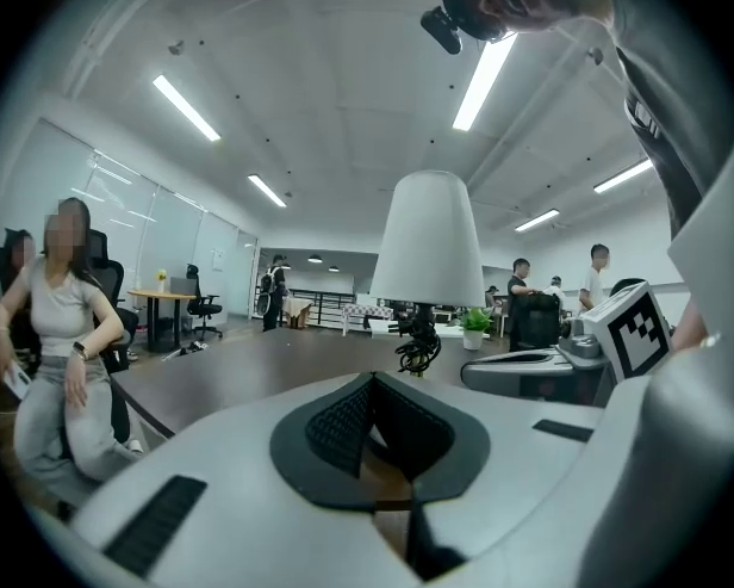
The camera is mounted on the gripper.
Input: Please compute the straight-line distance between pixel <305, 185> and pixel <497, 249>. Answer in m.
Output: 5.35 m
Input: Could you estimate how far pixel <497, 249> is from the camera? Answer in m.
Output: 4.35 m
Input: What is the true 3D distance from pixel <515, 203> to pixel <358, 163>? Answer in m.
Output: 3.50 m
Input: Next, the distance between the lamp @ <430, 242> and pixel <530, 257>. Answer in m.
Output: 6.03 m
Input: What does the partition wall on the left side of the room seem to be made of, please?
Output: Glass panels
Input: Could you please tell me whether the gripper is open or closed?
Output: The gripper appears to be open, with a gap between its dark textured fingers.
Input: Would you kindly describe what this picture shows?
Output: A fisheye view from a gripper shows a dark table with a white-shaded lamp and a green potted plant, in a bright office-like room with several people, chairs and long ceiling lights.
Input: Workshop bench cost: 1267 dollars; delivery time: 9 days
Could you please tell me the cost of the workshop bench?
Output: 1267 dollars
